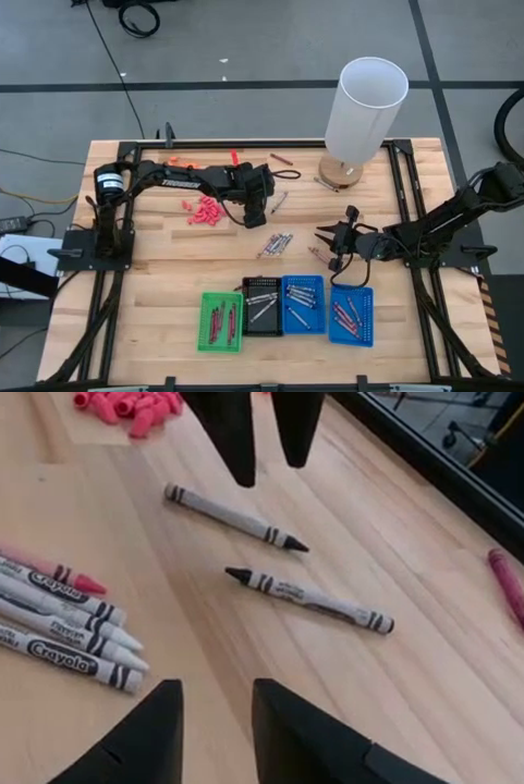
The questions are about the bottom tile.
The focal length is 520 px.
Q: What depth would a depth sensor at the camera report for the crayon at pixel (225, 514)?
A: ~308 mm
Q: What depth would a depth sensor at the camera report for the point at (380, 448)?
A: ~486 mm
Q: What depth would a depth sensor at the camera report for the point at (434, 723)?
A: ~248 mm
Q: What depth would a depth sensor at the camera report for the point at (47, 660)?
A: ~190 mm
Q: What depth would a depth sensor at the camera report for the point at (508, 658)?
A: ~311 mm
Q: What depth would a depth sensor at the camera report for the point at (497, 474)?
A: ~2416 mm
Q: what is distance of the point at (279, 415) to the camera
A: ~301 mm
